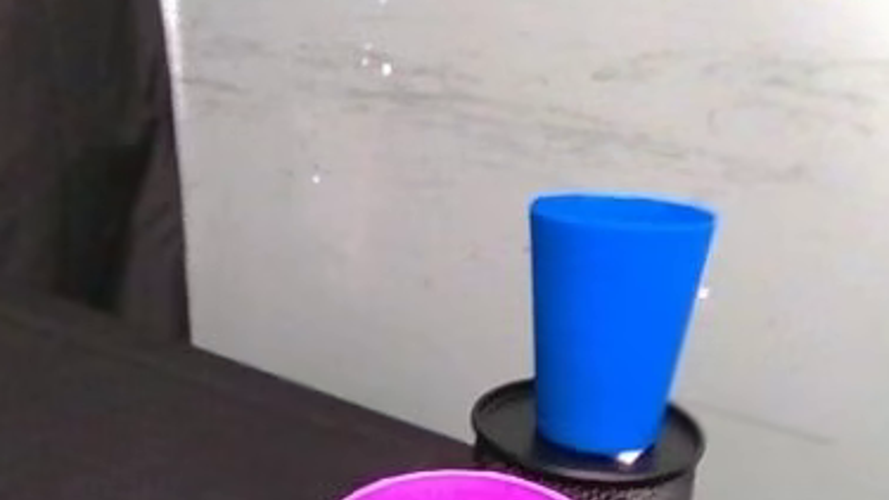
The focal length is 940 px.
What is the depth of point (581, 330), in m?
0.308
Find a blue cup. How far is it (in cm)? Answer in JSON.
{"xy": [619, 259], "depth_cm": 29.3}
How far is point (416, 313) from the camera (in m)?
0.906
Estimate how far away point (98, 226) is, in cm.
100.6
